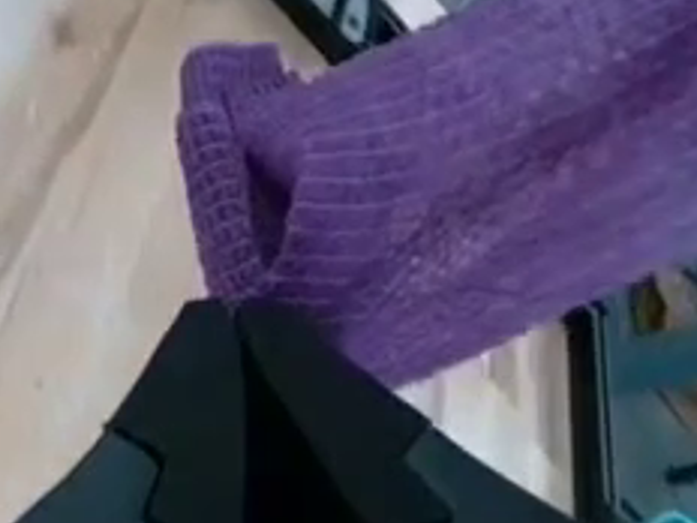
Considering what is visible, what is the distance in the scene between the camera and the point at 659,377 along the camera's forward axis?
66.93 inches

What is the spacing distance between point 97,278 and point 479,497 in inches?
12.97

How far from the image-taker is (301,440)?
7.5 centimetres

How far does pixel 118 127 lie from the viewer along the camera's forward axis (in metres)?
0.418

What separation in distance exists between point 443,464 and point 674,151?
0.240 feet

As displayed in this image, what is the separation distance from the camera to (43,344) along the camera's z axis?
0.345 m

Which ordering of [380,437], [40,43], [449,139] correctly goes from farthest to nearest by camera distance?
[40,43], [449,139], [380,437]

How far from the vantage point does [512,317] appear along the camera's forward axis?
133mm

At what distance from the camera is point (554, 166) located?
5.07 inches

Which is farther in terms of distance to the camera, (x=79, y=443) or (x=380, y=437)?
(x=79, y=443)

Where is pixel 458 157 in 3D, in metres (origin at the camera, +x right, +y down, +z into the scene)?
(0.013, -0.013, 0.126)

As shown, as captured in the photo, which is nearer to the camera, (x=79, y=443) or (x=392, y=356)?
(x=392, y=356)

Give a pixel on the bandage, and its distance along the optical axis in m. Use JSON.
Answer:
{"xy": [626, 109], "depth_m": 0.129}

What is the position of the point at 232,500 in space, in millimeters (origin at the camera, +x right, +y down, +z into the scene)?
(-8, 16, 65)

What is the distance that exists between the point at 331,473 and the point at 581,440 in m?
0.637

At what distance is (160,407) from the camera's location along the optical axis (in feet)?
0.253

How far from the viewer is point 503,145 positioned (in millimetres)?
127

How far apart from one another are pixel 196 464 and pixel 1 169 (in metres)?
0.315
